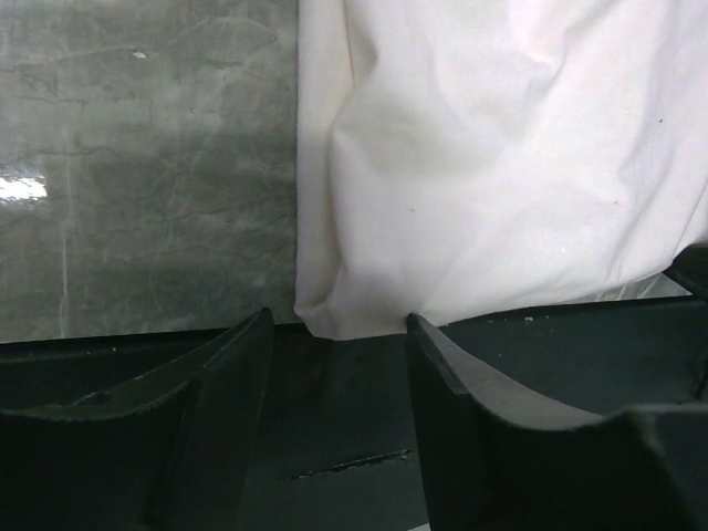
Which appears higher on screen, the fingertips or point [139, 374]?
the fingertips
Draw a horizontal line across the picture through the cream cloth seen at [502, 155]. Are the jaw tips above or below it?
below
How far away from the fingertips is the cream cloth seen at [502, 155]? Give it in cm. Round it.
8cm
